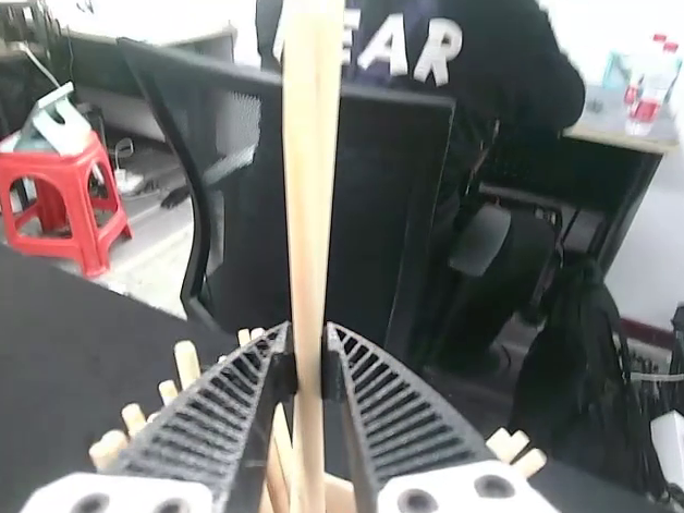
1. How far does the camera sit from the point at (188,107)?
600 millimetres
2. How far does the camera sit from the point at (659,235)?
1377 millimetres
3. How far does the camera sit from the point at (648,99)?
1189 millimetres
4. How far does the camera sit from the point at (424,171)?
545 millimetres
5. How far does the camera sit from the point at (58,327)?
449 millimetres
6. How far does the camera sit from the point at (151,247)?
1653 millimetres
